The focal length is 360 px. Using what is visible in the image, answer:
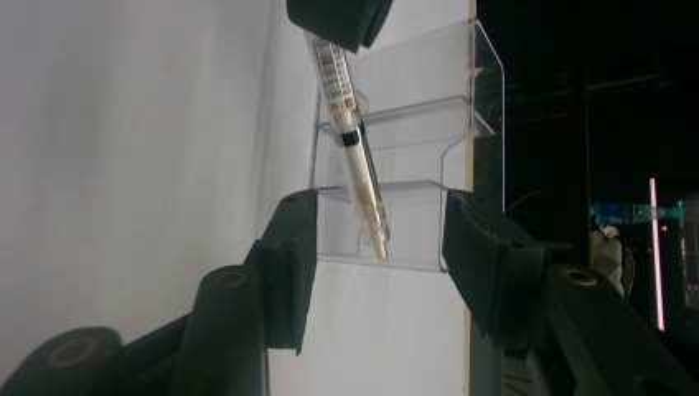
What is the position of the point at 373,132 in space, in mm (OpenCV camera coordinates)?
(14, -36, 201)

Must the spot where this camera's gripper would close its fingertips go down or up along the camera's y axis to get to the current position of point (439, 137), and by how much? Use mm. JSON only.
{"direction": "up", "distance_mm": 35}

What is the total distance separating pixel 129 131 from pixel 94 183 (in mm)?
24

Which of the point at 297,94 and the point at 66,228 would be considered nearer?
the point at 66,228

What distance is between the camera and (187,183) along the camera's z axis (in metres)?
0.157

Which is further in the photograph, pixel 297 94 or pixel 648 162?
pixel 648 162

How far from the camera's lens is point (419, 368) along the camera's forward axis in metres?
0.317

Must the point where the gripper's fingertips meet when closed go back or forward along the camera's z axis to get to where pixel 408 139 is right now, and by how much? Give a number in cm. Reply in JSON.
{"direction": "forward", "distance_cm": 7.2}

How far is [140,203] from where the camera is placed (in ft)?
0.465

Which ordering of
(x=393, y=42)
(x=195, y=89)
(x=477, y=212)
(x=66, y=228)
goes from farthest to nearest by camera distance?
(x=393, y=42)
(x=195, y=89)
(x=66, y=228)
(x=477, y=212)

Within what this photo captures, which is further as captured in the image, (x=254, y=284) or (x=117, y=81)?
(x=117, y=81)

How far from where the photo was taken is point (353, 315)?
9.71 inches

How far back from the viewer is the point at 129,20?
0.142m

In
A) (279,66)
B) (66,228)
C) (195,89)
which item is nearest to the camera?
(66,228)

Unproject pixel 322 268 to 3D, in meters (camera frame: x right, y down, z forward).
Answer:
(-0.017, 0.044, 0.224)

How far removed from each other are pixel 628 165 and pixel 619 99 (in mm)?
374

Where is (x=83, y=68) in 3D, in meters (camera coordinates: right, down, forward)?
(-0.096, -0.047, 0.128)

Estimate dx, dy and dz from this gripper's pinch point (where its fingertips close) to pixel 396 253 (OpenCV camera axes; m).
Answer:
(0.015, 0.021, 0.066)

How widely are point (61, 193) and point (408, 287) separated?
0.254 m

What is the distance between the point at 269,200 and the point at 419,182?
0.080 meters

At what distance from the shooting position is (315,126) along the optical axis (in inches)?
9.00

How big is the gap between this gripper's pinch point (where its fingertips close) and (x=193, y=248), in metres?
0.092

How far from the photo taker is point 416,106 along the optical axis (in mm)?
185

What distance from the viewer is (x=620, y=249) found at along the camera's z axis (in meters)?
1.168

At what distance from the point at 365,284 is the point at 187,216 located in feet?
0.468

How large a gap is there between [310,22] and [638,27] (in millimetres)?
2361

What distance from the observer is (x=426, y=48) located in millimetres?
188
